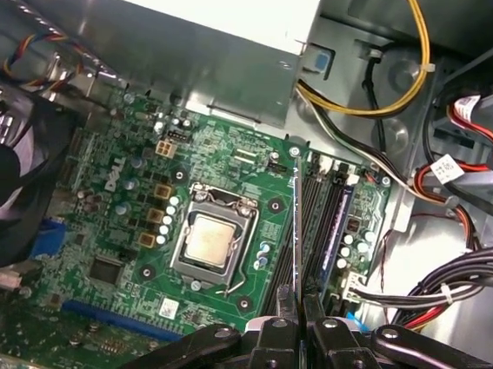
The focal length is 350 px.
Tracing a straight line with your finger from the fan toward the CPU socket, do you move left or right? right
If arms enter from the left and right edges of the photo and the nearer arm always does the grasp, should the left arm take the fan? yes
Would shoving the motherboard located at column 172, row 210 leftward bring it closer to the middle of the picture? no
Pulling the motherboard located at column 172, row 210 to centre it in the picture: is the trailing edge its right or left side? left
